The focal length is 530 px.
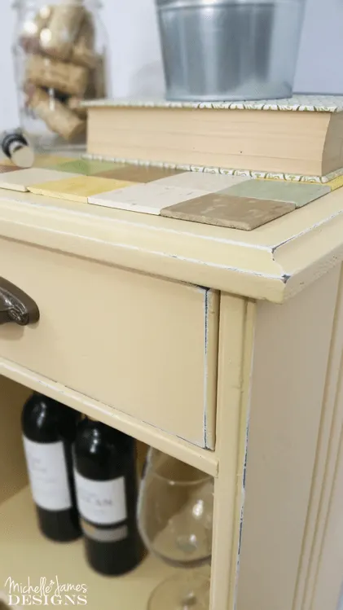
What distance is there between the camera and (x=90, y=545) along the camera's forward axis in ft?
2.01

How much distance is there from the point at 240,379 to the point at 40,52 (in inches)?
17.5

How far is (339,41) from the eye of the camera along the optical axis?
55 cm

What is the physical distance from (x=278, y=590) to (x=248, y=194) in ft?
1.07

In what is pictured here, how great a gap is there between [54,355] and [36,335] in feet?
0.07

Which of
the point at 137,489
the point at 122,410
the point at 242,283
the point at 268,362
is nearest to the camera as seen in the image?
the point at 242,283

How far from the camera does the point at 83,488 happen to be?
56 cm

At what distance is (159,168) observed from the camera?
1.58 ft

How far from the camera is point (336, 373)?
1.37 ft

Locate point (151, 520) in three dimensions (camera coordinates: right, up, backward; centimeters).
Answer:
(-2, -22, -55)

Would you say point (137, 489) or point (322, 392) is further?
point (137, 489)

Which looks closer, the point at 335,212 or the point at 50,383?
the point at 335,212

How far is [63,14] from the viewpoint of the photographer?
1.86 ft

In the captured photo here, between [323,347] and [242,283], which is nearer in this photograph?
[242,283]

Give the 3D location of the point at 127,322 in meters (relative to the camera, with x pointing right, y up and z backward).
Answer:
(-0.03, -0.01, -0.34)

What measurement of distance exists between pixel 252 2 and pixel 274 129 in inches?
3.9

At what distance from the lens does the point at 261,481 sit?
0.36m

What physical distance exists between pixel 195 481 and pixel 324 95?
1.39ft

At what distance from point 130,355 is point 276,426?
108 millimetres

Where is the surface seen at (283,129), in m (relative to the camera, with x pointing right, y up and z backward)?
(0.09, 0.14, -0.42)

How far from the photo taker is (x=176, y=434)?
14.0 inches

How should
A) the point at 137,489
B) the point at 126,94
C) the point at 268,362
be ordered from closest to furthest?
1. the point at 268,362
2. the point at 137,489
3. the point at 126,94

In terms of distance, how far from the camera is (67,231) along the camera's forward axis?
335 millimetres
